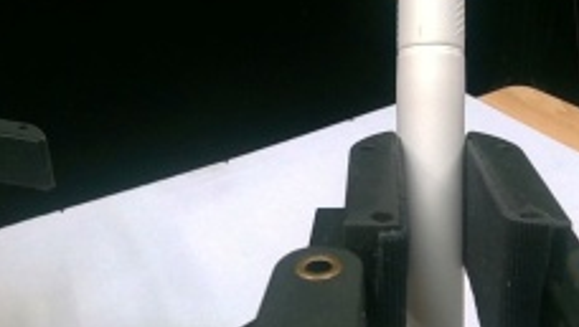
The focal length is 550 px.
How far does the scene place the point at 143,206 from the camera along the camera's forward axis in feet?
1.482

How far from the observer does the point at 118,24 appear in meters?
0.761

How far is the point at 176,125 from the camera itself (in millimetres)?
845

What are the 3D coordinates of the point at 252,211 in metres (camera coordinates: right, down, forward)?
(-0.026, 0.036, 0.427)

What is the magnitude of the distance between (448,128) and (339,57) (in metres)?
0.872

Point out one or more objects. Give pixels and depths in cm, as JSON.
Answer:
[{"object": "pen", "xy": [430, 158], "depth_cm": 9.4}]

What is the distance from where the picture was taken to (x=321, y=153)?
49.4cm

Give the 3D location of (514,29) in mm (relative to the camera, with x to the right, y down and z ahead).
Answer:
(544, -326, 1264)

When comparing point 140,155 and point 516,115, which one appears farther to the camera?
point 140,155

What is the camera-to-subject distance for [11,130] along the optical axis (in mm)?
226

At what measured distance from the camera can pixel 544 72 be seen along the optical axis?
140.7 centimetres

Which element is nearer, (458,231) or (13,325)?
(458,231)

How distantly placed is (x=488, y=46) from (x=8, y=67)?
96.7 centimetres

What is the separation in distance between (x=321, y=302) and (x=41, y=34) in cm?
75.0

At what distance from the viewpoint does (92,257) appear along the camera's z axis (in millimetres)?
404

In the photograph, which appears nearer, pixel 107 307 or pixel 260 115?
pixel 107 307

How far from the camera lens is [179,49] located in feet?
2.652

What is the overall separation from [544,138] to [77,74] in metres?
0.585
